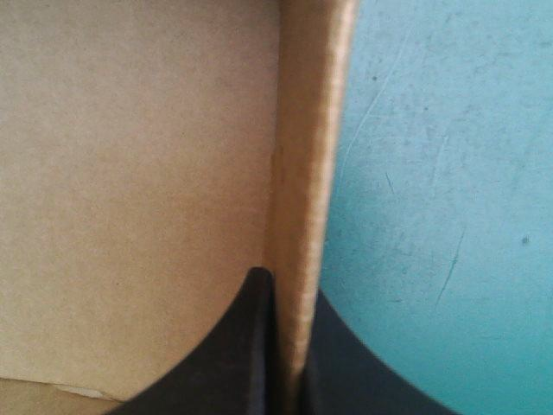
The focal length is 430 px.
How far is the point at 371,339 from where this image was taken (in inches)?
9.27

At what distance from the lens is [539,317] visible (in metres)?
0.227

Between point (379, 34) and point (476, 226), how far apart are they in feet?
0.373

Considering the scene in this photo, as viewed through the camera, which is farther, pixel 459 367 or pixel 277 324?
pixel 459 367

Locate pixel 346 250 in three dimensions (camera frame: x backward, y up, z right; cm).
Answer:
(-23.3, -3.4, 3.9)

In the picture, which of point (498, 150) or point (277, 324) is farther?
point (498, 150)

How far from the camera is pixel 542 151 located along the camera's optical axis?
22.3 cm

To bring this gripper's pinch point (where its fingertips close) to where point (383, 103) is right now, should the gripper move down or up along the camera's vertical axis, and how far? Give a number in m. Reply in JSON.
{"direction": "up", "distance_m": 0.077}

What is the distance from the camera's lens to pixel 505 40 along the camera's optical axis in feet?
0.727

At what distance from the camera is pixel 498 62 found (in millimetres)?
222

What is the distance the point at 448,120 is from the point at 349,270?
9.5cm

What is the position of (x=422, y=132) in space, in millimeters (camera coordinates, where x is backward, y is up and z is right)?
(-227, 29, 78)

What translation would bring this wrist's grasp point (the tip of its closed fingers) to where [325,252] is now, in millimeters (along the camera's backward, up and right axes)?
(-112, -3, 26)

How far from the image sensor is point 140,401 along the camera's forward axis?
6.2 centimetres

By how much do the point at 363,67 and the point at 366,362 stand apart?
0.182m

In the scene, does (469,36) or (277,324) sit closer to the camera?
(277,324)

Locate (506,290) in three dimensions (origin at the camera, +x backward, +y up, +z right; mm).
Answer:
(-228, -54, 122)

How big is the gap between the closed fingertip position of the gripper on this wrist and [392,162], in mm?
131

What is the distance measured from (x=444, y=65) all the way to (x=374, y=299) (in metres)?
0.130

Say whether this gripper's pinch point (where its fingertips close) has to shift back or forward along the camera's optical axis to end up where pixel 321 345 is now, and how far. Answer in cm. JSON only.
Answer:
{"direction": "back", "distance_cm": 4.2}

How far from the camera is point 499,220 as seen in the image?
8.90 inches

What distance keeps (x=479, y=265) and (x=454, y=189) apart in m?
0.043

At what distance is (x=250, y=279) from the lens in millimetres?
109

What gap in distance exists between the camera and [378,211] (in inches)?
9.09

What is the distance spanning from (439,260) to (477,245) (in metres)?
0.021
